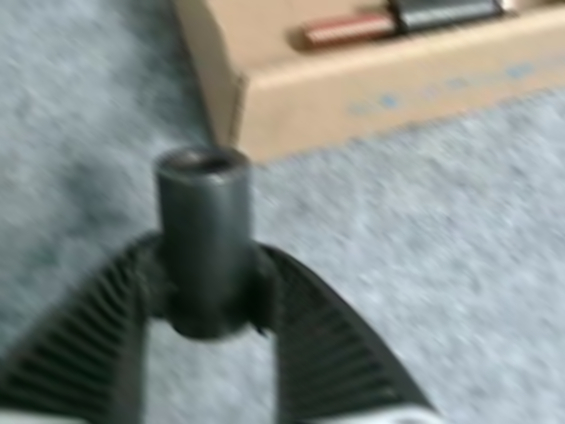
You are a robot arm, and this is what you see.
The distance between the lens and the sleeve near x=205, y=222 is 10.5 cm.
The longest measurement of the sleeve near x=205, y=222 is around 3.9 cm.
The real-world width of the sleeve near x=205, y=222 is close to 1.9 cm.
